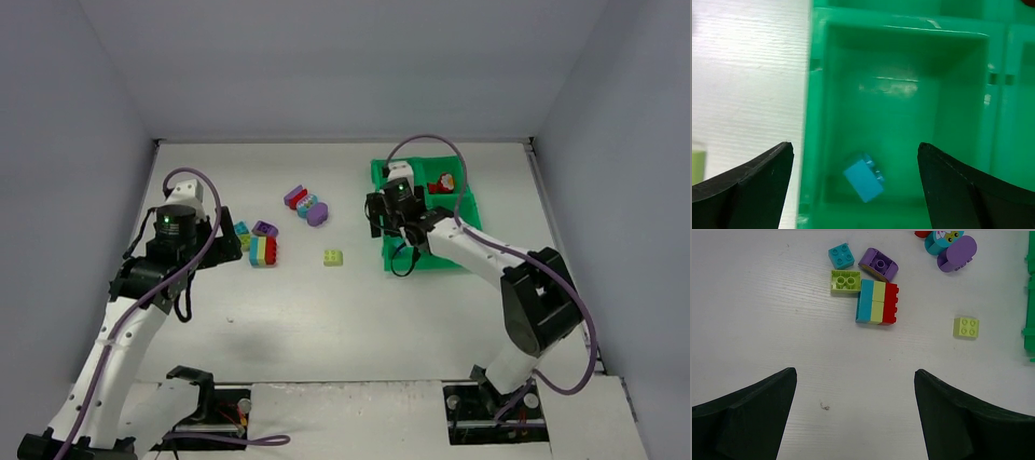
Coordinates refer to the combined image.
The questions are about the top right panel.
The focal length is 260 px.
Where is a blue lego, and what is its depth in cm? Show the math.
Location: (864, 177)
Opposite edges: (853, 161), (878, 194)
Size in the image = sqrt((878 - 853)^2 + (194 - 161)^2) = 41 px
Physical size: about 3.3 cm
Distance from the camera = focal length * physical size / size in the image = 260 * 3.3 / 41 = 20.9 cm
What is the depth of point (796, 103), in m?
0.23
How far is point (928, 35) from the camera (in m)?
0.16
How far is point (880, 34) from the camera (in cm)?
16.7
